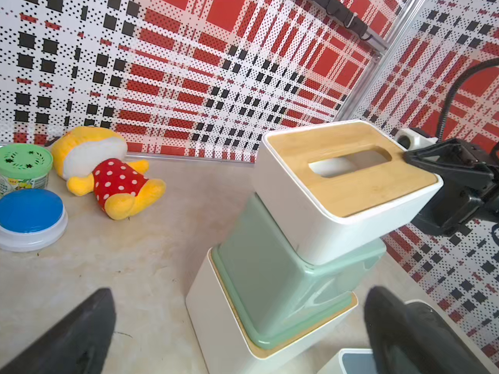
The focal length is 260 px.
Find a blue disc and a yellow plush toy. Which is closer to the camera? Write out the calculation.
Blue disc: at (29, 210), depth ~ 34.4 cm
Yellow plush toy: at (90, 151), depth ~ 42.6 cm
Comparison: 34.4 < 42.6
Closer to the camera: blue disc
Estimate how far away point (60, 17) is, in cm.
42.2
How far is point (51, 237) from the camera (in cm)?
34.5
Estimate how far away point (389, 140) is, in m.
0.320
